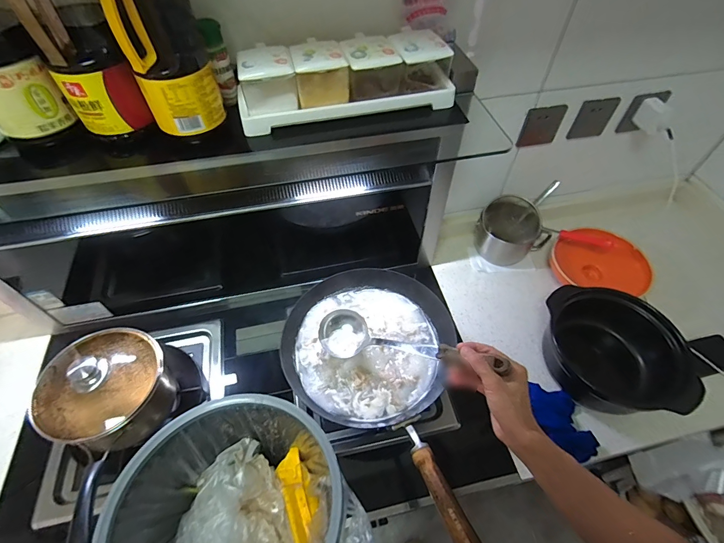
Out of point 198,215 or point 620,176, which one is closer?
point 198,215

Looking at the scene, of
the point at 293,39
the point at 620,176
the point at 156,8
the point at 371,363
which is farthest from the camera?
the point at 620,176

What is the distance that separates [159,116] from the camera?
46.4cm

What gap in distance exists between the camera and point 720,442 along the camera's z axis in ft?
2.730

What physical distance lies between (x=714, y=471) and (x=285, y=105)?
121.2 centimetres

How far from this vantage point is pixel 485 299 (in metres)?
0.873

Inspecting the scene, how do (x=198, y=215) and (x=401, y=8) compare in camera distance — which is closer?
(x=401, y=8)

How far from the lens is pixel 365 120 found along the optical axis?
0.550 metres

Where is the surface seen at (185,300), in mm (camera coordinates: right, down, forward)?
(-431, 70, 892)

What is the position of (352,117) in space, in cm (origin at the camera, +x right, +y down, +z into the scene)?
(-1.3, -22.7, 53.9)

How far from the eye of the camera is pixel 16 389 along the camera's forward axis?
74.7 centimetres

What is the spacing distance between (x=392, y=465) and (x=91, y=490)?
536 mm

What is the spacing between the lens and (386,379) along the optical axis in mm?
674

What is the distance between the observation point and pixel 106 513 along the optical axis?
0.382 metres

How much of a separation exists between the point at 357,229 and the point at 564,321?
0.538m

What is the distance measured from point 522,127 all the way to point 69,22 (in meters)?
0.770

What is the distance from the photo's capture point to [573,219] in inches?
40.10

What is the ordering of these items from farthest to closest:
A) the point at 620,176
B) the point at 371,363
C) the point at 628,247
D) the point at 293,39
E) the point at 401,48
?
the point at 620,176 → the point at 628,247 → the point at 371,363 → the point at 293,39 → the point at 401,48

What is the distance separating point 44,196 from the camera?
0.563 metres

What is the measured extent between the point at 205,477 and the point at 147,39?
0.573m

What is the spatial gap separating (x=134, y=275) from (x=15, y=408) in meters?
0.336

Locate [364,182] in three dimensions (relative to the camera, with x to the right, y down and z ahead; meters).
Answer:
(0.004, -0.177, 0.729)

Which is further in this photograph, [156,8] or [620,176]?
[620,176]
